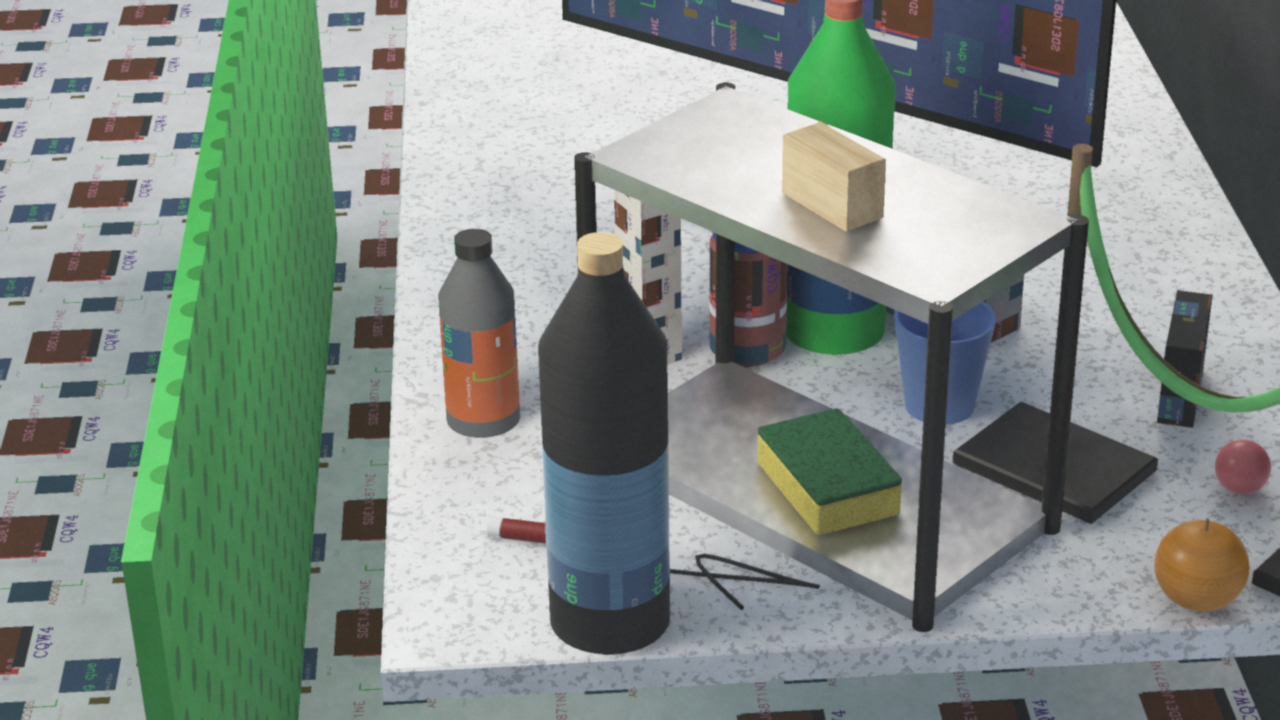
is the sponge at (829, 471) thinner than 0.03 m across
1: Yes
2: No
2
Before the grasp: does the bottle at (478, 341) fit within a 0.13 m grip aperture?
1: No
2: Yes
2
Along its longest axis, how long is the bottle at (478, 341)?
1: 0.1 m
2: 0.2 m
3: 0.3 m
2
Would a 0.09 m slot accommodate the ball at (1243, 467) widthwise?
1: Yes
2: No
1
